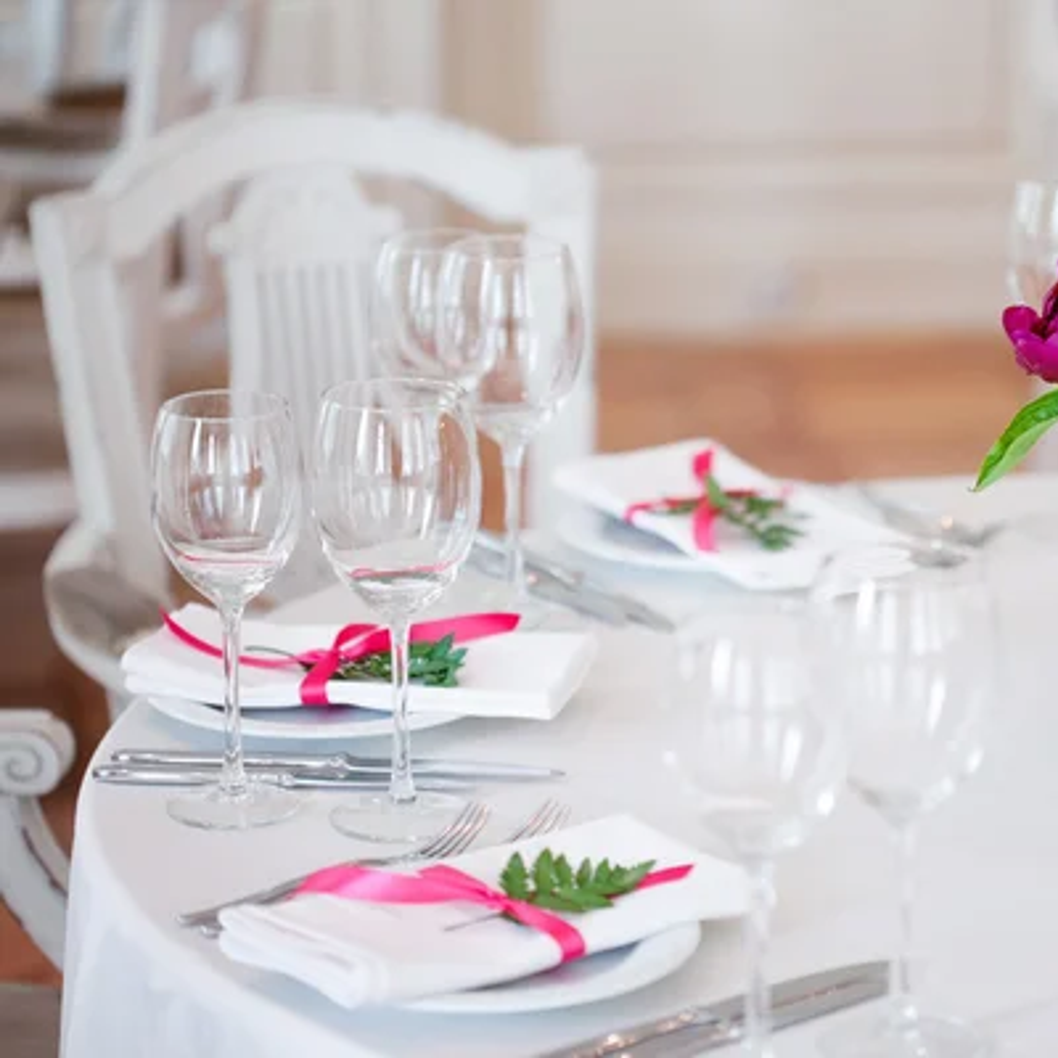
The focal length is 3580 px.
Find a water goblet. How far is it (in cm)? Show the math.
Position in the image: (398, 548)
Edges: (398, 379), (398, 839)
Size in pixels = 839 − 379 = 460 px
Actual size ≈ 22.0 cm
Distance = focal length × actual size ÷ size in pixels = 3580 × 22.0 ÷ 460 = 171.2 cm
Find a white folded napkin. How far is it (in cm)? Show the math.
Position in the image: (485, 948)
Edges: (226, 953), (744, 879)
Size in pixels = √((744 − 226)² + (953 − 879)²) = 523 px
Actual size ≈ 22.6 cm
Distance = focal length × actual size ÷ size in pixels = 3580 × 22.6 ÷ 523 = 154.7 cm
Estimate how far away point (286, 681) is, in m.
1.858
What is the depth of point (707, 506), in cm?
215.0
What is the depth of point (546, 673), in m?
1.868
